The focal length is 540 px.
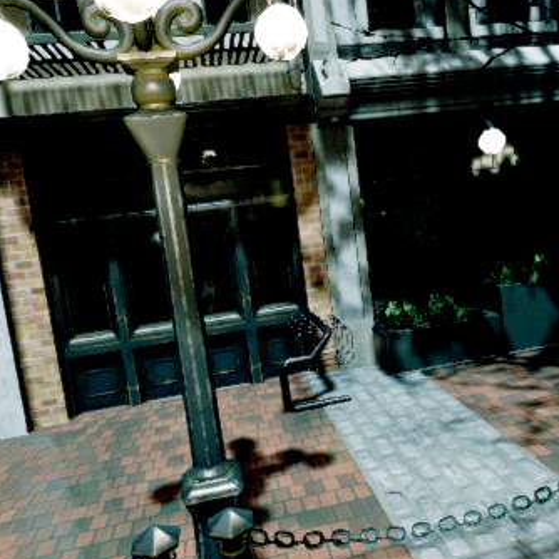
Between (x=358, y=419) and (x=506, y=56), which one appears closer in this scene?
(x=358, y=419)

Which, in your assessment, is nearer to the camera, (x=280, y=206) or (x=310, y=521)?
(x=310, y=521)

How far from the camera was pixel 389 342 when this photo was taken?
617 centimetres

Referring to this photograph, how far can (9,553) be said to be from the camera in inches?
156

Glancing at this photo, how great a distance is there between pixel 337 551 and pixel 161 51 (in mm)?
3011

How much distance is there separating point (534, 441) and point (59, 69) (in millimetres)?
6249

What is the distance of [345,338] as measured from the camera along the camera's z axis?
6.68 metres

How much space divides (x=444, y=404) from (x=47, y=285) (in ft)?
15.0

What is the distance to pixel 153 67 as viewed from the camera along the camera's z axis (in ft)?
7.95

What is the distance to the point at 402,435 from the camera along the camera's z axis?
473 centimetres

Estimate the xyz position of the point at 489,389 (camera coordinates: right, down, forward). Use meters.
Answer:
(2.22, 1.14, 5.51)

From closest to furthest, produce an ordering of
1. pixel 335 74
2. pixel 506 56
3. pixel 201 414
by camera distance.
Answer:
pixel 201 414
pixel 335 74
pixel 506 56

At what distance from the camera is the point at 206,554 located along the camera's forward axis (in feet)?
8.81

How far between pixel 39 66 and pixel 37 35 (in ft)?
2.90

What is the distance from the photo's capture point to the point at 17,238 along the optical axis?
20.1 ft

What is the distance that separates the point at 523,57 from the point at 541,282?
279 centimetres

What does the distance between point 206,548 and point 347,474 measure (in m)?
1.84

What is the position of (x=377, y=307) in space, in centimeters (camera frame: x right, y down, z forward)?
(129, 35, 690)

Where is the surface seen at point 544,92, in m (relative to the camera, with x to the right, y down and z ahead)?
(3.43, -2.41, 6.57)

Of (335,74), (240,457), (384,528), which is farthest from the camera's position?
(335,74)

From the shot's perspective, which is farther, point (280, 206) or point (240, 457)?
point (280, 206)

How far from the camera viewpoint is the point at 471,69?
623cm

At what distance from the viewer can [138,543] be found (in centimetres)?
229
